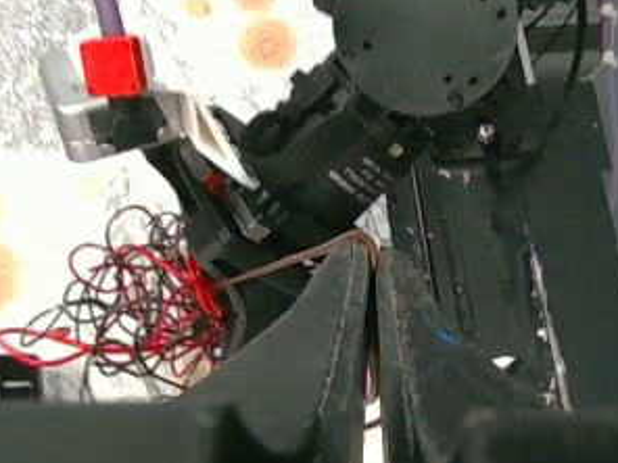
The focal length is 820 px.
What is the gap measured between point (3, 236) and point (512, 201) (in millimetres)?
304

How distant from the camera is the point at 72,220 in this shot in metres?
0.493

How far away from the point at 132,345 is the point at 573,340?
0.252 metres

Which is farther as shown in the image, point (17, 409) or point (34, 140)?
point (34, 140)

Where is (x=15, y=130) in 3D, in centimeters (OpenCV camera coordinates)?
(-17.7, -6.2, 50.9)

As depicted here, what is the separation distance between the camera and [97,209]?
1.625ft

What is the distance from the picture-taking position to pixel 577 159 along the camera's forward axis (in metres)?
0.510

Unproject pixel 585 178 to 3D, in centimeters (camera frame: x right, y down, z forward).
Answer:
(17.5, -3.4, 50.6)

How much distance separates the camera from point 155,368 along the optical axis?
0.464 metres

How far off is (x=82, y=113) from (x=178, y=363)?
8.87 inches

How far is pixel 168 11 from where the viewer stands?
0.537 m

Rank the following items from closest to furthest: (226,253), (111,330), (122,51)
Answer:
1. (122,51)
2. (226,253)
3. (111,330)

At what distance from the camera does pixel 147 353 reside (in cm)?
46.4

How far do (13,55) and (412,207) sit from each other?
26.8 cm

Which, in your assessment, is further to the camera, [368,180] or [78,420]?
[368,180]

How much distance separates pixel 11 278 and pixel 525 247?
0.986ft

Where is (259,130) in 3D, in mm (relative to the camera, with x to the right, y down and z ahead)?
(-19, -41, 332)

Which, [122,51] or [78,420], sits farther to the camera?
[122,51]

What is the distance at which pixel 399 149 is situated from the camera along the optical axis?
0.324 metres

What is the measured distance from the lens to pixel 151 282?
47.6cm

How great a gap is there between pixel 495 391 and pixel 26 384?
0.386 metres

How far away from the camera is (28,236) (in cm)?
49.0

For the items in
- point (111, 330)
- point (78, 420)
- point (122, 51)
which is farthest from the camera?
point (111, 330)
